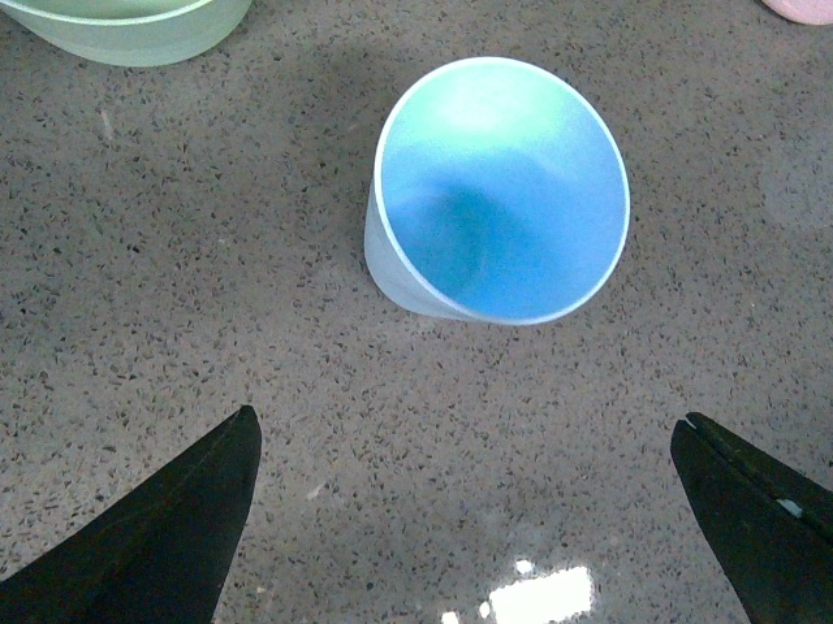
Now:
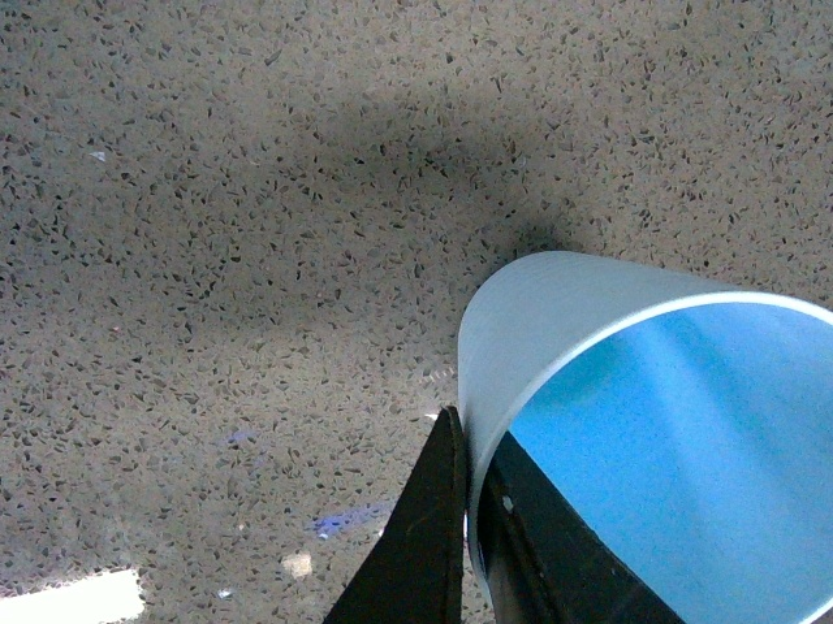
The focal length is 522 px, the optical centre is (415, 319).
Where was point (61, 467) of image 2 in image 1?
[397, 486]
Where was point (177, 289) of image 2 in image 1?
[481, 357]
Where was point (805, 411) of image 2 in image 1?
out of view
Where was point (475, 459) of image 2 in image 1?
on the gripper
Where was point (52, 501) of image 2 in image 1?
[388, 513]
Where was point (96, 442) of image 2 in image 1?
[422, 467]
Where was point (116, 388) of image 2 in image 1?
[438, 426]
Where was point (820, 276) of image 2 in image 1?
out of view
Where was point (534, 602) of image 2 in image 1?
on the gripper
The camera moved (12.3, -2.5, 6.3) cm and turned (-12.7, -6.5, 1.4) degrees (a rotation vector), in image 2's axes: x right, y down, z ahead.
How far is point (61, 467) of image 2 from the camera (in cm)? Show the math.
In image 1: (397, 486)
Lens distortion: small
Without the rotation = (397, 486) rotated by (12.7, 6.5, -1.4) degrees = (459, 365)
Parallax in x = 459 - 61 = 398 px
Pixels from centre = 459 - 415 = 44 px
Depth = (focal length * move right - pixels from centre * move ahead) / parallax = (522 * 12.3 - 44 * 6.3) / 398 = (6420.6 - 277.2) / 398 = 6143.4 / 398 = 15.4 cm
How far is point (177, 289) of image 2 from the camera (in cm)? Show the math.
In image 1: (481, 357)
Lens distortion: small
Without the rotation = (481, 357) rotated by (12.7, 6.5, -1.4) degrees = (543, 238)
Parallax in x = 543 - 177 = 366 px
Pixels from centre = 543 - 415 = 128 px
Depth = (focal length * move right - pixels from centre * move ahead) / parallax = (522 * 12.3 - 128 * 6.3) / 366 = (6420.6 - 806.4) / 366 = 5614.2 / 366 = 15.3 cm
